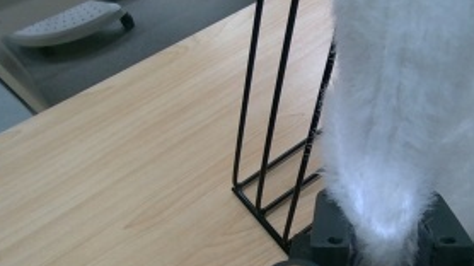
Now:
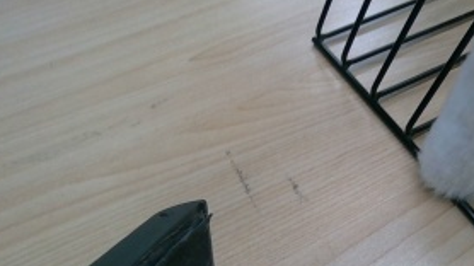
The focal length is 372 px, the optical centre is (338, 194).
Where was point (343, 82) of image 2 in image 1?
[261, 229]
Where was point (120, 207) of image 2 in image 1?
out of view
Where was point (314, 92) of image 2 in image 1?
[236, 245]
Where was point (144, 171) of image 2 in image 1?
out of view
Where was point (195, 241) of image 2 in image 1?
on the gripper
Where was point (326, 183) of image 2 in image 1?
out of view
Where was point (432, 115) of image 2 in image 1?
hidden
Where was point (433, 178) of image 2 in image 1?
out of view
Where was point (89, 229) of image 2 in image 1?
out of view
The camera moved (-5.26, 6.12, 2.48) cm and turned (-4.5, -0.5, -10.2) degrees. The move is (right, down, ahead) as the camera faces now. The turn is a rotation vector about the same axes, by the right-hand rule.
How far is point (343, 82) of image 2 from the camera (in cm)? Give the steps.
Match in image 1: (261, 229)
Lens distortion: small
With the camera's turn undone = (261, 229) rotated by (4.5, 0.5, 10.2) degrees = (262, 186)
Shift in y = 186 - 82 = 104 px
Pixels from centre = 186 - 194 = -8 px
Depth = (focal length · move down - pixels from centre · move ahead) / shift = (372 · 6.12 - (-8) · 2.48) / 104 = (2276.64 - (-19.84)) / 104 = 2296.48 / 104 = 22.1 cm
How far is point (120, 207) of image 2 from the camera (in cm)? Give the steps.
Match in image 1: out of view, so can't triangulate
Estimated depth ≈ 17.7 cm
